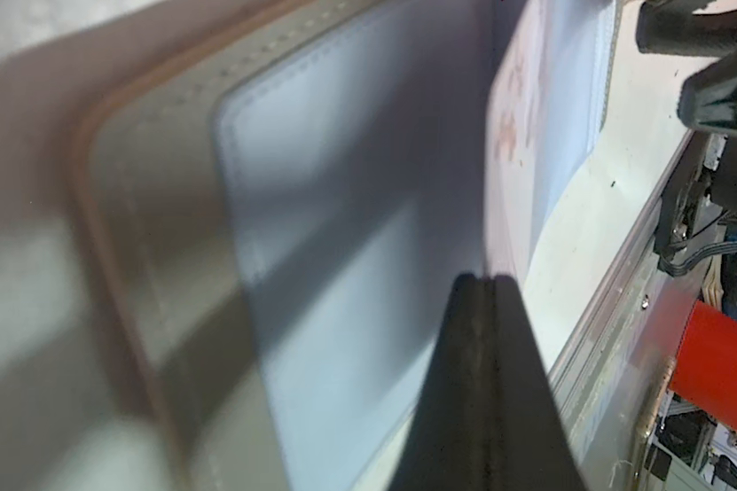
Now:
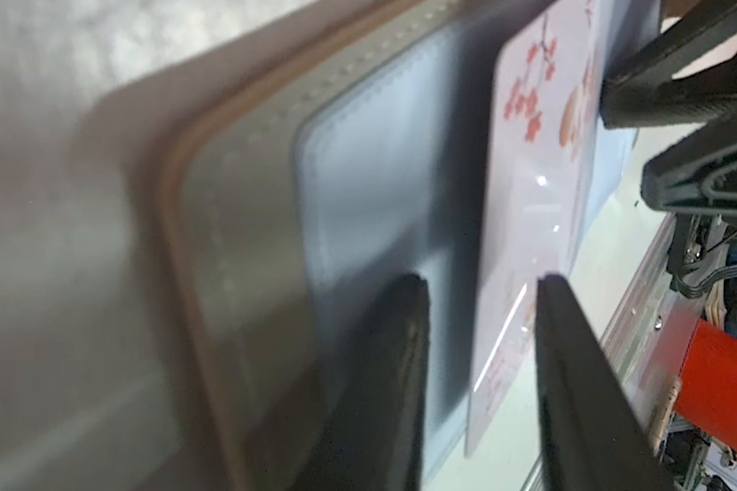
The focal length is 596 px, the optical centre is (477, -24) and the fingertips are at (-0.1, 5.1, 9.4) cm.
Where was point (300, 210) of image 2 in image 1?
[223, 180]
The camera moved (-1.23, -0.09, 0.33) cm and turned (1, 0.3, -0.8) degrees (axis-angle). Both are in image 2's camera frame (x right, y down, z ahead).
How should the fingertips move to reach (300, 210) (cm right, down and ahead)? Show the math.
Match in image 1: (223, 180)
Lens distortion: small
Without the rotation = (223, 180) rotated by (-1, -0.3, 0.8) degrees = (215, 189)
Parallax in x = 215 - 300 = -85 px
Pixels from centre = 215 - 477 = -262 px
Depth = (focal length · move right - pixels from centre · move ahead) / parallax = (596 · (-1.23) - (-262) · 0.33) / (-85) = (-733.08 - (-86.46)) / (-85) = -646.62 / (-85) = 7.6 cm
Right of the camera ≈ -2.3 cm
Down from the camera ≈ 2.8 cm
Offset = (right, down, depth) - fingertips = (-2.3, 2.8, 7.6) - (-0.1, 5.1, 9.4) = (-2.2, -2.3, -1.8) cm
Between the fingers? no
